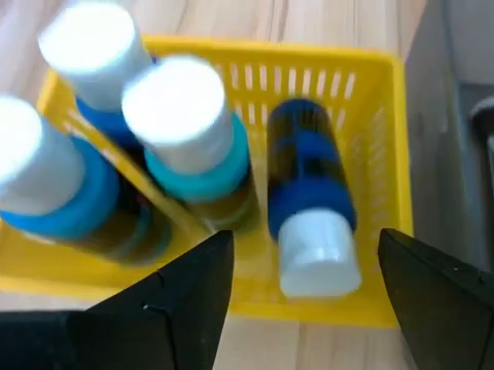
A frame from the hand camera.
1. Am I, at my fingertips, closer than 4 cm to the yellow tray at column 383, row 154?
no
